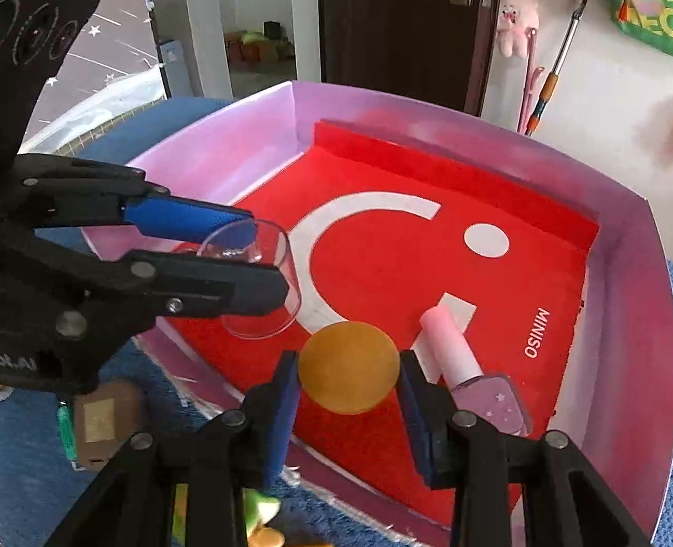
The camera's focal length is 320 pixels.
[request] Where in the image can you see the brown square case? Don't guess: give missing if it isn't shown.
[reply] (99, 416)
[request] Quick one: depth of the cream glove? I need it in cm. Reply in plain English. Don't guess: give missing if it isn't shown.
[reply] missing
[request] Quick one: depth of the orange ball? I need it in cm. Reply in plain English. Don't guess: give missing if it isn't shown.
[reply] From the lens, the orange ball is about 11 centimeters away.
[request] Where in the image do you see the pink bottle, and how far from the camera (in cm)? Don't guess: give missing if it isn't shown.
[reply] (466, 369), 13 centimeters
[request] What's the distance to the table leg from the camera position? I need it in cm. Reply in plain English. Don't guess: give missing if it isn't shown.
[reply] missing
